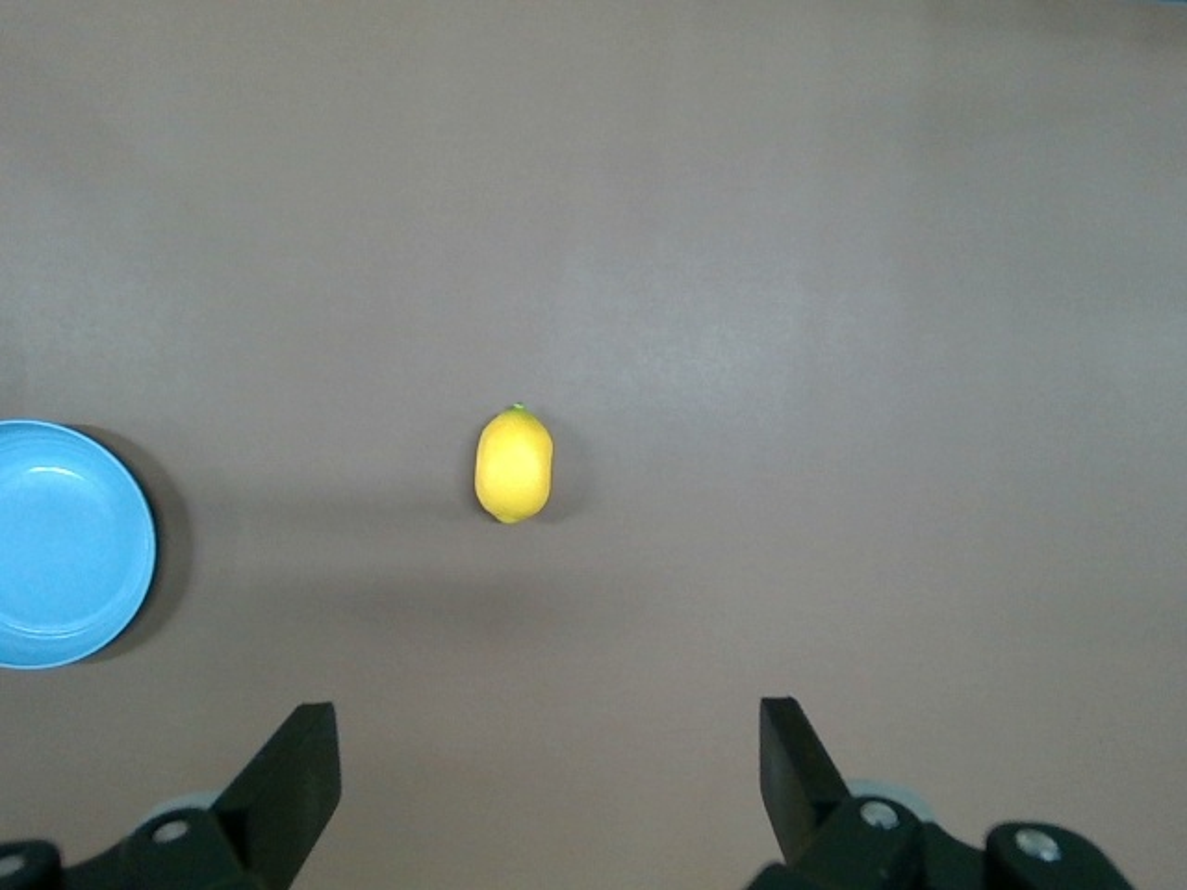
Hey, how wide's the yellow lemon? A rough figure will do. about 0.06 m
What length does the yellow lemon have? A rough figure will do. about 0.09 m
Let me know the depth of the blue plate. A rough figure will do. about 0.57 m
